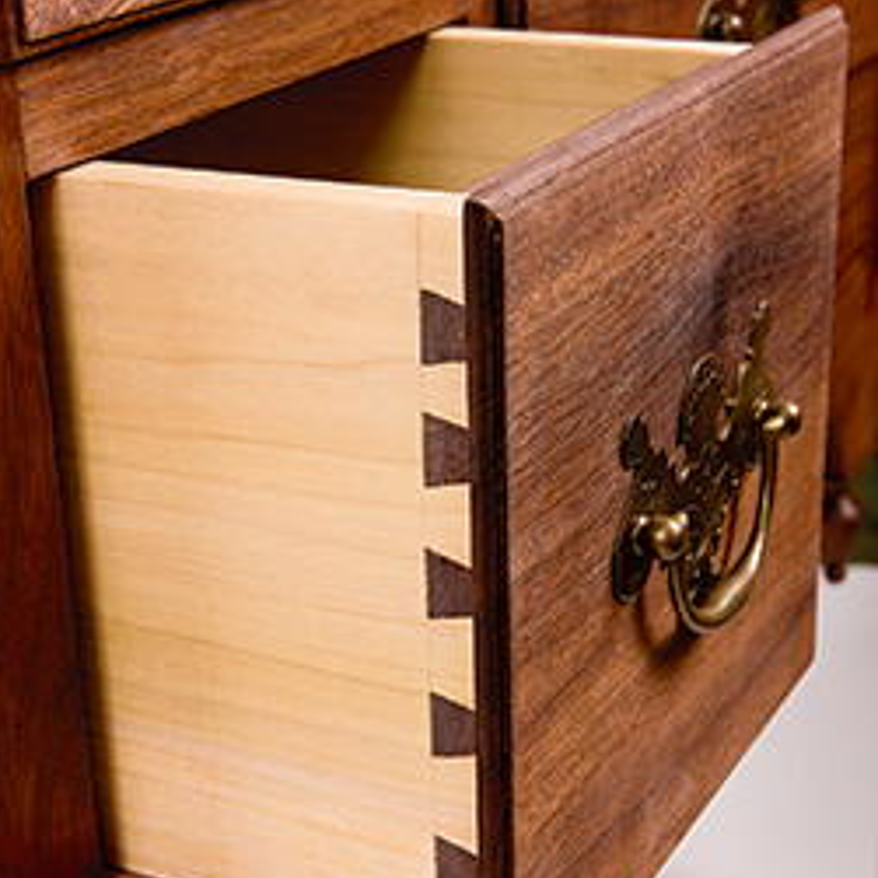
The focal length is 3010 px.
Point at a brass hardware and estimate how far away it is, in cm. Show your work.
Position in the image: (704, 487)
Edge pixels: (683, 624), (764, 302)
Size in pixels = √((764 - 683)² + (624 - 302)²) = 332 px
Real size ≈ 8.3 cm
Distance = focal length × real size / size in pixels = 3010 × 8.3 / 332 = 75.3 cm
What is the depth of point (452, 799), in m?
0.688
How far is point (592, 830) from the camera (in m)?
0.724
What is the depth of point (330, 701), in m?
0.697
